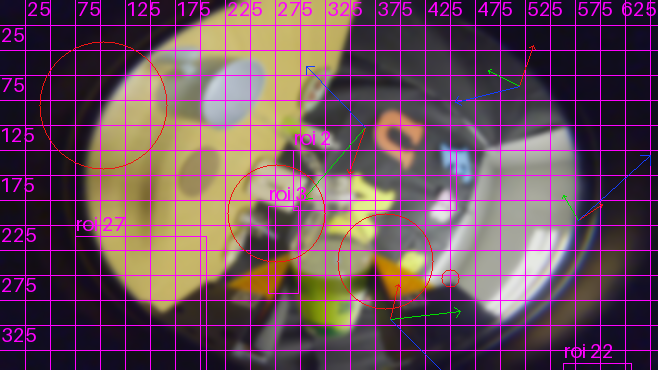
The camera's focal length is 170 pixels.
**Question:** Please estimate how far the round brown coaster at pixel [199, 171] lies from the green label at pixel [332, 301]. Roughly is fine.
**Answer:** That's roughly 36 cm.

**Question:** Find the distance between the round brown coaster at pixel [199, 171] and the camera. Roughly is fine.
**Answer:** Roughly 26 cm from the viewpoint.

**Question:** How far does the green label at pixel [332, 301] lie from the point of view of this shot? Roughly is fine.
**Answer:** Maybe 9 cm.

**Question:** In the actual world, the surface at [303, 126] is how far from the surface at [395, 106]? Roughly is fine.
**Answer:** Roughly 57 cm in a straight line.

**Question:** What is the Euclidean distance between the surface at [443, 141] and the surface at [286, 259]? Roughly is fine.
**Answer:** 109 cm or so.

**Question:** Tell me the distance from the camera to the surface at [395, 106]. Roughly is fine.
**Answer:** Somewhere near 73 cm.

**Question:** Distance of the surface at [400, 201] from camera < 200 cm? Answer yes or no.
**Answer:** yes

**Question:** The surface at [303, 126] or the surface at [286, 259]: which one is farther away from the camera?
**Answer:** The surface at [303, 126] is the farther one.

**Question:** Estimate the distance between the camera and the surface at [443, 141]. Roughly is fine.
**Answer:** About 83 cm from the camera.

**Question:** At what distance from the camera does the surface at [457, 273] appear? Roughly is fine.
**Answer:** Approximately 99 cm.

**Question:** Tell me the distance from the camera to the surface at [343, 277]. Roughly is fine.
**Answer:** Roughly 9 cm.

